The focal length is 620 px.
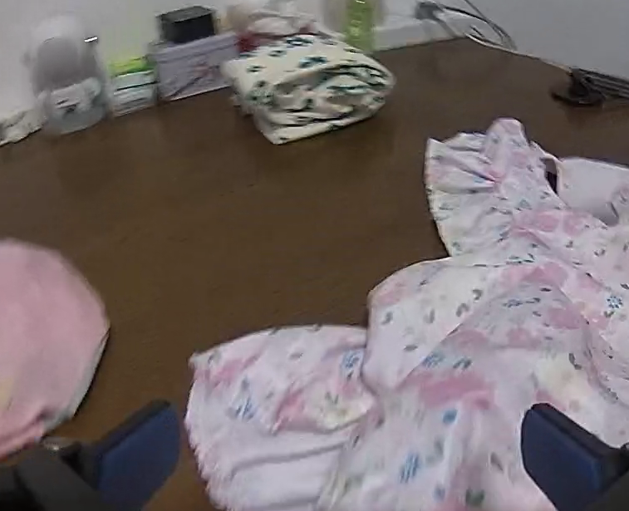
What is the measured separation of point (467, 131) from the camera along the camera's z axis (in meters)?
0.566

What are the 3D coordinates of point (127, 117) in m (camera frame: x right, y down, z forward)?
(-0.219, -0.160, 0.691)

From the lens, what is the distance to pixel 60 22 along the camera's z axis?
641 millimetres

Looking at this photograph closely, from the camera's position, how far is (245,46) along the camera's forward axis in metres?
0.732

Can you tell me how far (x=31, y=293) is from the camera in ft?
1.228

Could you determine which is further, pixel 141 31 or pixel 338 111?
pixel 141 31

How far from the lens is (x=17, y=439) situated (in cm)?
29.5

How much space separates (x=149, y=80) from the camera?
70.8 centimetres

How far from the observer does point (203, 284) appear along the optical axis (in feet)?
1.341

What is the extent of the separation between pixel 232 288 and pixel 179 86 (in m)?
0.396

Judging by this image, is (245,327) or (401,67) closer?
(245,327)

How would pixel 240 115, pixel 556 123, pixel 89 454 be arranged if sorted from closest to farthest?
pixel 89 454, pixel 556 123, pixel 240 115

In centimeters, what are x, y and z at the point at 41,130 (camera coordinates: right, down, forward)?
(-33.3, -15.1, 69.6)

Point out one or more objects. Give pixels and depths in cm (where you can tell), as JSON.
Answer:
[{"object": "floral dress", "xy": [528, 297]}, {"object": "brown table", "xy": [204, 214], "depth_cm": 48.4}]

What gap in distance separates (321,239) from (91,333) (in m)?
0.172

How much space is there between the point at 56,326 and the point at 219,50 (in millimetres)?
454

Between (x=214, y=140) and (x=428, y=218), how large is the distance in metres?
0.253

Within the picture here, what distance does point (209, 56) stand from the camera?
0.707 meters
